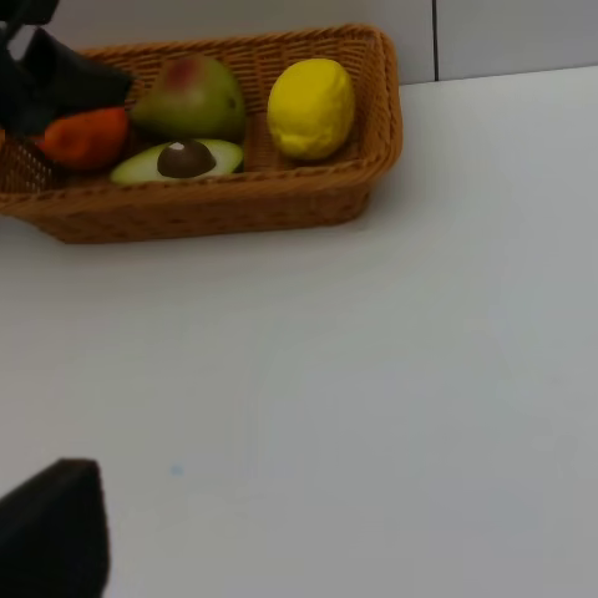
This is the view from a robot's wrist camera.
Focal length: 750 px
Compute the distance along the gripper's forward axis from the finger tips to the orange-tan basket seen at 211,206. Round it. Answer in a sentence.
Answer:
Along the gripper's pointing direction, the orange-tan basket seen at 211,206 lies ahead of the fingertips by 41cm.
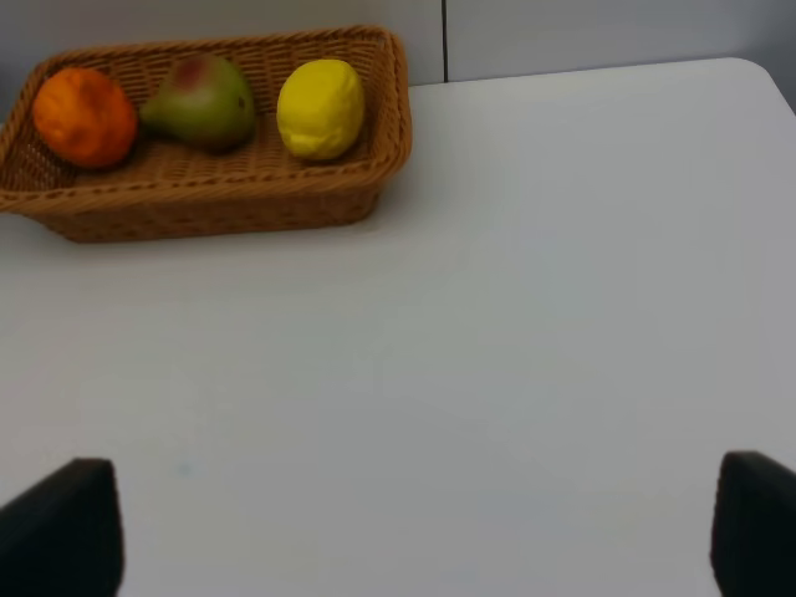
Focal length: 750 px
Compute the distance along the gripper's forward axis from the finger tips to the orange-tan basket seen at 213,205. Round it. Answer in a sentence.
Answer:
Along the gripper's pointing direction, the orange-tan basket seen at 213,205 lies ahead of the fingertips by 40cm.
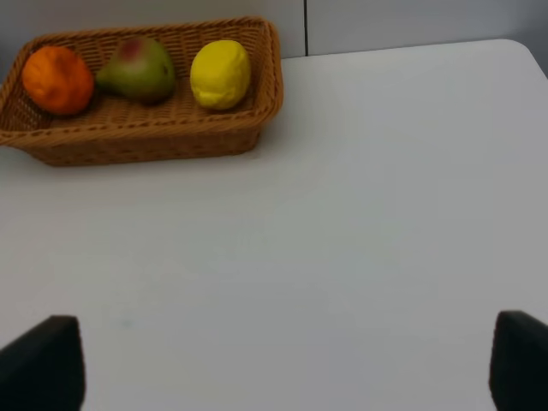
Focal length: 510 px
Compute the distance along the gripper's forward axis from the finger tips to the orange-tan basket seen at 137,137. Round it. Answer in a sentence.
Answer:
Along the gripper's pointing direction, the orange-tan basket seen at 137,137 lies ahead of the fingertips by 38cm.
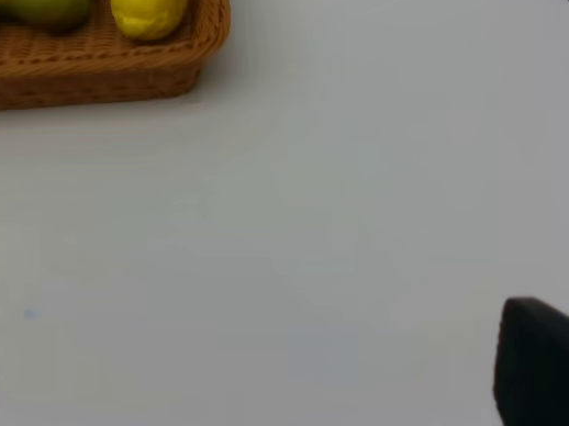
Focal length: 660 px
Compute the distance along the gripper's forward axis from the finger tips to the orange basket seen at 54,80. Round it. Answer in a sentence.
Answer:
Along the gripper's pointing direction, the orange basket seen at 54,80 lies ahead of the fingertips by 40cm.
